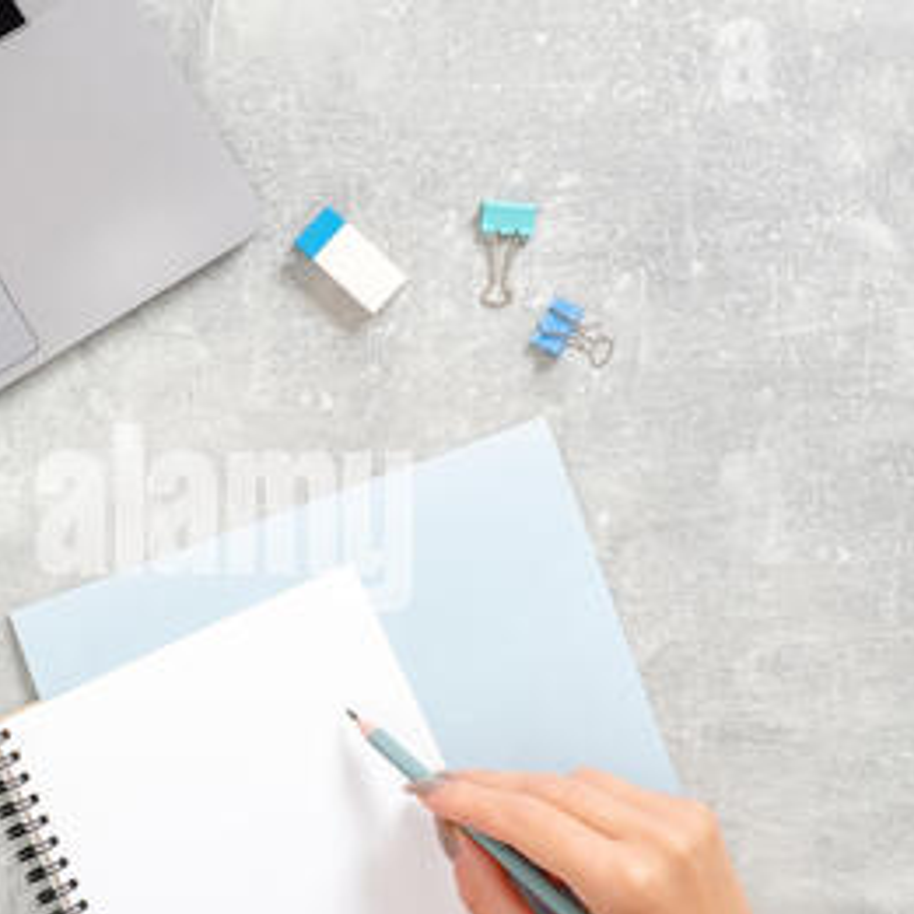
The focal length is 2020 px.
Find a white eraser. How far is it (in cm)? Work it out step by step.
Location: (351, 260)
Edges: (309, 225), (393, 295)
Size in pixels = √((393 - 309)² + (295 - 225)²) = 109 px
Actual size ≈ 4.1 cm
Depth = focal length × actual size / size in pixels = 2020 × 4.1 / 109 = 76.0 cm
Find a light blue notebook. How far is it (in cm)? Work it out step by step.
Location: (439, 607)
Edges: (19, 614), (628, 649)
Size in pixels = √((628 - 19)² + (649 - 614)²) = 610 px
Actual size ≈ 22.8 cm
Depth = focal length × actual size / size in pixels = 2020 × 22.8 / 610 = 75.5 cm
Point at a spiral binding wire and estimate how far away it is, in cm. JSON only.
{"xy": [57, 891], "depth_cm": 75.3}
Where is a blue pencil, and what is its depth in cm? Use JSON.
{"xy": [548, 894], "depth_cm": 69.1}
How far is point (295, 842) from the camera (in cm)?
75.2
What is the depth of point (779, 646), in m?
0.76
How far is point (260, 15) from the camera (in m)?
0.76
